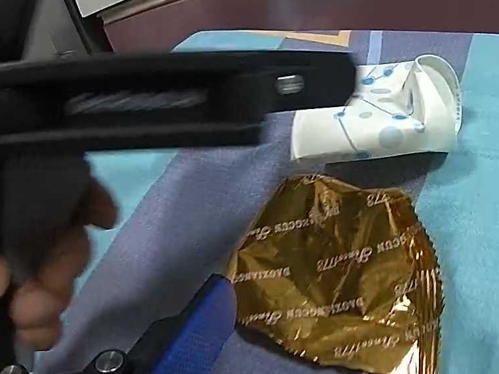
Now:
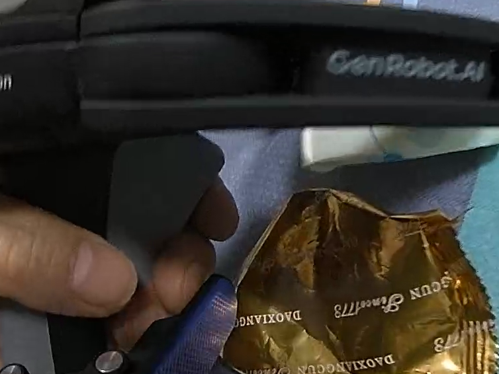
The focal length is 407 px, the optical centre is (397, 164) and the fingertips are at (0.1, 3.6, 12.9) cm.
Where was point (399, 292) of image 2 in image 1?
[369, 246]
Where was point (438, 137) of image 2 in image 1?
[396, 142]
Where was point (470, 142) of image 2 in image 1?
[421, 147]
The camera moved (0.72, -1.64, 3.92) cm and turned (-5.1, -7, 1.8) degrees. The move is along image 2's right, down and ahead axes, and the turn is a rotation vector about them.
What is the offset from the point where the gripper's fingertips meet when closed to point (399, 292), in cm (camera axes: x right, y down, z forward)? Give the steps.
Same point in image 1: (369, 246)
Lens distortion: small
Without the rotation = (369, 246) rotated by (5.1, 7, -1.8) degrees = (421, 209)
Shift in y = 209 - 292 = -83 px
Pixels from centre = 209 - 164 = 45 px
Depth = (focal length * move down - pixels from centre * move ahead) / shift = (407 * (-1.64) - 45 * 3.92) / (-83) = (-667.48 - 176.4) / (-83) = -843.88 / (-83) = 10.2 cm
Right of the camera = (x - centre x) * depth / focal length = (399 - 397) * 10.2 / 407 = 0.1 cm
Down from the camera = (y - centre y) * depth / focal length = (292 - 164) * 10.2 / 407 = 3.2 cm
Offset = (right, down, depth) - fingertips = (0.1, 3.2, 10.2) - (0.1, 3.6, 12.9) = (0.0, -0.4, -2.7) cm
Is that point where the fingertips would close? maybe
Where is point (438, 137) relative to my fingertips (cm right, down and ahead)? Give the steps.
Same point in image 1: (396, 142)
Lens distortion: small
Without the rotation = (396, 142) rotated by (5.1, 7, -1.8) degrees = (445, 104)
Shift in y = 104 - 137 = -33 px
Pixels from centre = 104 - 164 = -60 px
Depth = (focal length * move down - pixels from centre * move ahead) / shift = (407 * (-1.64) - (-60) * 3.92) / (-33) = (-667.48 - (-235.2)) / (-33) = -432.28 / (-33) = 13.1 cm
Right of the camera = (x - centre x) * depth / focal length = (438 - 397) * 13.1 / 407 = 1.3 cm
Down from the camera = (y - centre y) * depth / focal length = (137 - 164) * 13.1 / 407 = -0.9 cm
Offset = (right, down, depth) - fingertips = (1.3, -0.9, 13.1) - (0.1, 3.6, 12.9) = (1.2, -4.5, 0.2) cm
Is that point where the fingertips would close? no
